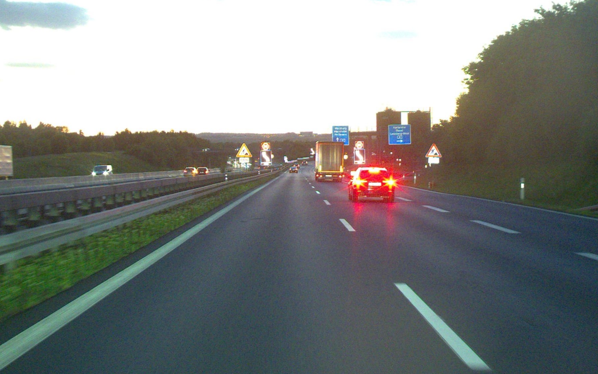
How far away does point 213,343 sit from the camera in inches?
386

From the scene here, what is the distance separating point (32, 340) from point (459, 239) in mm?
14755

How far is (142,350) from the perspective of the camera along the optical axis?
370 inches

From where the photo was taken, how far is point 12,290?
12.8 meters

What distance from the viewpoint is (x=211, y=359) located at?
8.94 m

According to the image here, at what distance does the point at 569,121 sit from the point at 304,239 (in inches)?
1751

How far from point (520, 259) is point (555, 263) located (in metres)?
0.89

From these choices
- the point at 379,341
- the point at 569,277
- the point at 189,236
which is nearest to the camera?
the point at 379,341

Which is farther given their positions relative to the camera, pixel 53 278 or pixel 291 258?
pixel 291 258

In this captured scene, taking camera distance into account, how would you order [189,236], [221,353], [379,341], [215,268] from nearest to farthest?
[221,353] → [379,341] → [215,268] → [189,236]

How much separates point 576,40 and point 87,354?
6608cm

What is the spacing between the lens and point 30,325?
35.1 feet

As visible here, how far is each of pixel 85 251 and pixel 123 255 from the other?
1723 mm

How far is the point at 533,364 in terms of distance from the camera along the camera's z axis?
880 centimetres

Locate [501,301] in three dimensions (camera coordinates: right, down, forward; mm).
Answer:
(2272, 1278, 12779)

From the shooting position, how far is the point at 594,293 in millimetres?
13608

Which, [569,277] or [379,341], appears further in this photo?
[569,277]

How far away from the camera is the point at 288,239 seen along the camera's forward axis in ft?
76.3

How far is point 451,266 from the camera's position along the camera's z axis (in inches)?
677

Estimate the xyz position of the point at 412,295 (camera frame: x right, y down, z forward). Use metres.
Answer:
(1.32, 1.26, 13.27)

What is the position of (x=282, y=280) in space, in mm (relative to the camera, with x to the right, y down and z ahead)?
(-218, 1222, 14954)

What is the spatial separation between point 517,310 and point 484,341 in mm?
2292

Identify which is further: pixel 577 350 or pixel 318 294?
pixel 318 294
